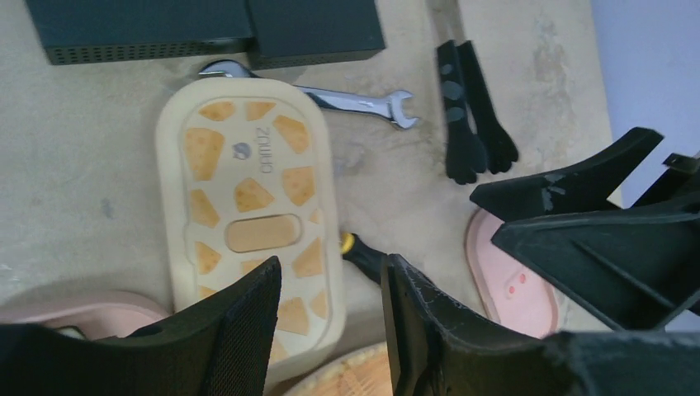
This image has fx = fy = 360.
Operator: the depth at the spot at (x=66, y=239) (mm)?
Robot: 177 millimetres
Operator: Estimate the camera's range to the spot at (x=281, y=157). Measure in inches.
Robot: 8.8 inches
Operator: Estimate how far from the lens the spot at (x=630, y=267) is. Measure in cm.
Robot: 16.7 centimetres
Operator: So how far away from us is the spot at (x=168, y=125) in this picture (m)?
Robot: 0.196 metres
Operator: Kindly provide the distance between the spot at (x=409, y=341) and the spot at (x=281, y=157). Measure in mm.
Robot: 153 millimetres
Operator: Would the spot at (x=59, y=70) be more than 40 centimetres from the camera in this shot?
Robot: No
